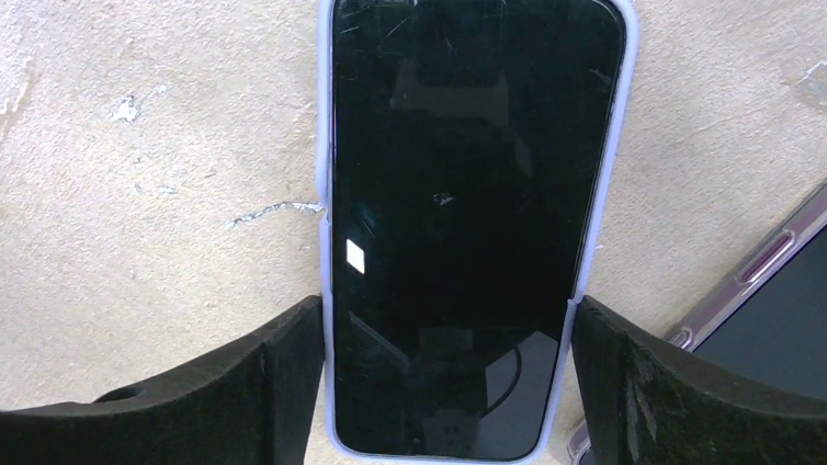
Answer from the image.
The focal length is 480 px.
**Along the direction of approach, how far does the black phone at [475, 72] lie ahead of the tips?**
27 mm

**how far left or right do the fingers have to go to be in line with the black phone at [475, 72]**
right: 7 mm

